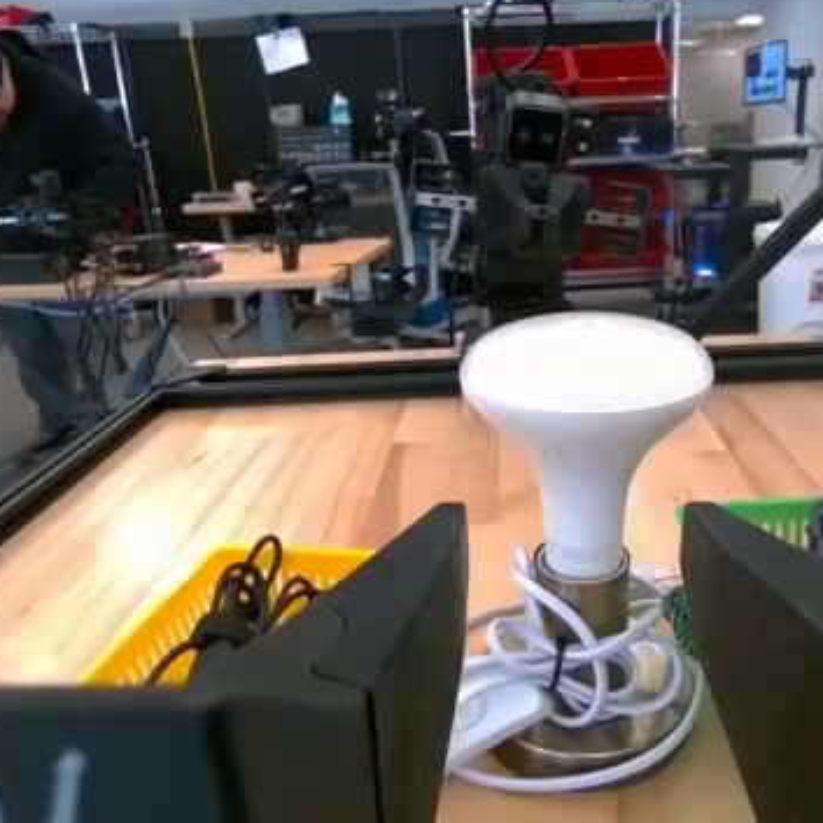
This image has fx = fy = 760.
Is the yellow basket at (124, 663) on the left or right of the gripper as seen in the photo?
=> The yellow basket at (124, 663)? left.
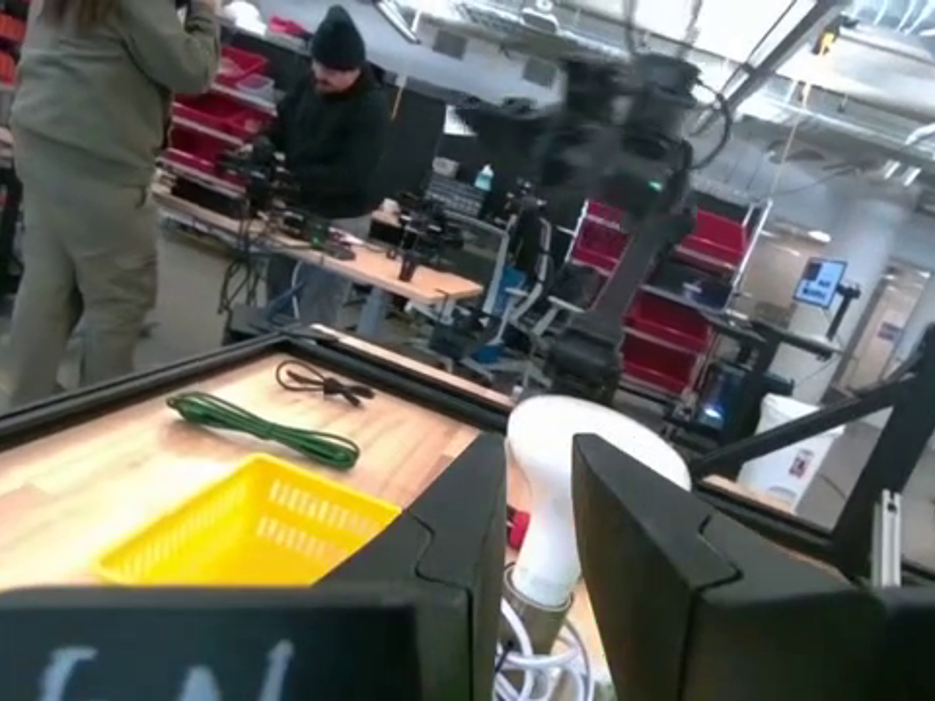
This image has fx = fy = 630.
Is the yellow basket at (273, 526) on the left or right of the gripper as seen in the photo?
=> The yellow basket at (273, 526)? left.
